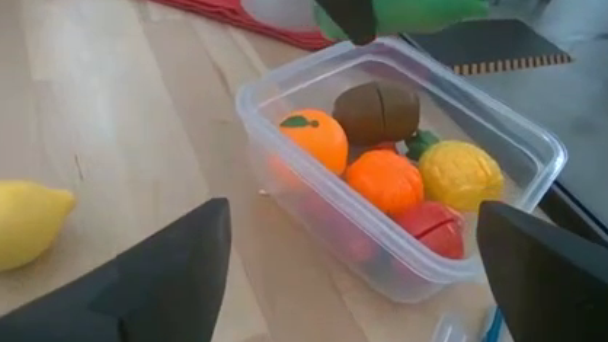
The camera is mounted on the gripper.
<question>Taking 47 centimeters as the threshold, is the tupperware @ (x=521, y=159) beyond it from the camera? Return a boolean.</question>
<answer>False</answer>
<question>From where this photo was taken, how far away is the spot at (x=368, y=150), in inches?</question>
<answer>It's about 13.9 inches away.</answer>
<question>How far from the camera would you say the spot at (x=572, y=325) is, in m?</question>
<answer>The depth is 0.071 meters.</answer>
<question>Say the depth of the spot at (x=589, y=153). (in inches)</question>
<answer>About 79.9 inches.</answer>
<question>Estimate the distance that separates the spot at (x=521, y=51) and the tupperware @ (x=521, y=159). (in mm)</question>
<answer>Close to 2574 millimeters.</answer>
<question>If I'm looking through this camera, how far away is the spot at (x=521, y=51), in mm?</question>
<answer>2595 millimeters, roughly.</answer>
